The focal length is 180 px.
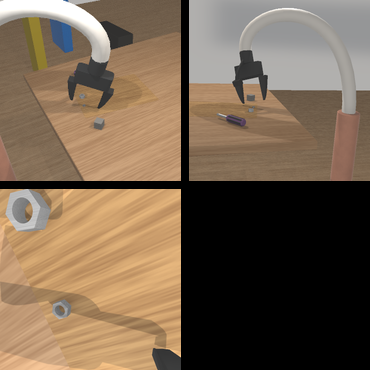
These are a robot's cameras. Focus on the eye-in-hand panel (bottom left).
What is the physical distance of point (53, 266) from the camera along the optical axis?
0.355 feet

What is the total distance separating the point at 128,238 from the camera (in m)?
0.09

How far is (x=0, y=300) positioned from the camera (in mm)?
128

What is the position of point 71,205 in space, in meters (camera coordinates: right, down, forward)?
(-0.010, -0.039, 0.097)

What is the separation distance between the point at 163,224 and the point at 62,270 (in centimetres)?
5.9

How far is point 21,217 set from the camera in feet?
0.34

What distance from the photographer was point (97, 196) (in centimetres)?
9.2

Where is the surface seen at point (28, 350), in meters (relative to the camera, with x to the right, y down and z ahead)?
(-0.043, 0.049, 0.129)

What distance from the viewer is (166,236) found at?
85 mm

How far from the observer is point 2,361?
0.458 ft

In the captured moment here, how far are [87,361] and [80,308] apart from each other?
3.4 centimetres

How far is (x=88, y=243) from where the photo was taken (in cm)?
9.8

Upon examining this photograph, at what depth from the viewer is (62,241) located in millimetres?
103

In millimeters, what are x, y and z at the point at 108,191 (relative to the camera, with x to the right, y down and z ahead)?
(9, -43, 90)
